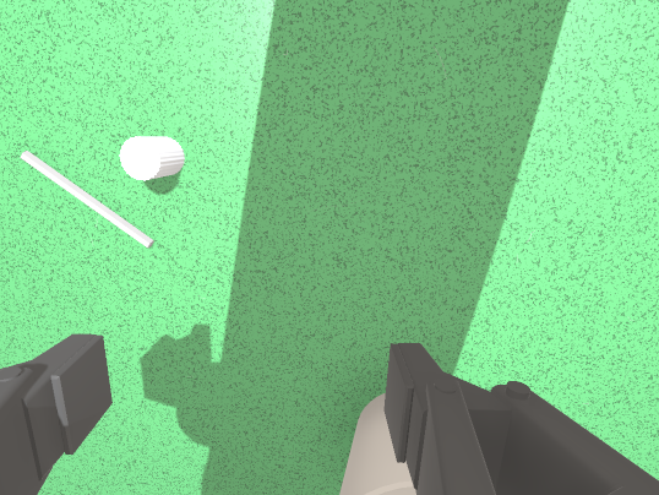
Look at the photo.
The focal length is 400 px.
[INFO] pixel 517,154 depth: 20.4 centimeters.
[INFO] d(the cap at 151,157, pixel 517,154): 17.6 centimeters.
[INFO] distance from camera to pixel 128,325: 24.4 centimeters.
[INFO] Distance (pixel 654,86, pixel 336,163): 14.9 centimeters.
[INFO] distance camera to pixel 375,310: 23.0 centimeters.
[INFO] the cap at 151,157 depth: 18.8 centimeters.
